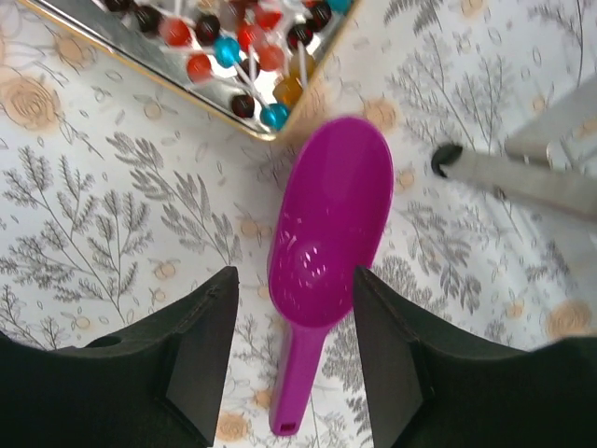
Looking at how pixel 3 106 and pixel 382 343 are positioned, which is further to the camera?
pixel 3 106

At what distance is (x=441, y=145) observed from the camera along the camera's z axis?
9.23 inches

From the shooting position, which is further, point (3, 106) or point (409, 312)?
point (3, 106)

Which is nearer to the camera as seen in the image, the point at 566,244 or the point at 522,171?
the point at 522,171

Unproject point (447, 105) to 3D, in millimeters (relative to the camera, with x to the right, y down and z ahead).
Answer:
(92, -77, 227)

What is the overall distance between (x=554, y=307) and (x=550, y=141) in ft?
0.60

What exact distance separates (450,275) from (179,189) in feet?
0.65

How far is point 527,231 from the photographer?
26.3cm

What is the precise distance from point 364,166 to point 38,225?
7.71 inches

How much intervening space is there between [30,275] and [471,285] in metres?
0.30

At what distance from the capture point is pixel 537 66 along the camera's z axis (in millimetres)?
226

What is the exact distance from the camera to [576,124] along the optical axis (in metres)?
0.16

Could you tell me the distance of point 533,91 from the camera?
231mm

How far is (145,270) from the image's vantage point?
0.777 feet

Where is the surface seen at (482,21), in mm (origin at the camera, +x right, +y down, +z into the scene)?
(108, -122, 214)

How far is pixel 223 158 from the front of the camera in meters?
0.22

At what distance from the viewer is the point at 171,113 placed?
0.21 meters

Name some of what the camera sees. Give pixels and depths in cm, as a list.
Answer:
- pink scoop (331, 215): 20.2 cm
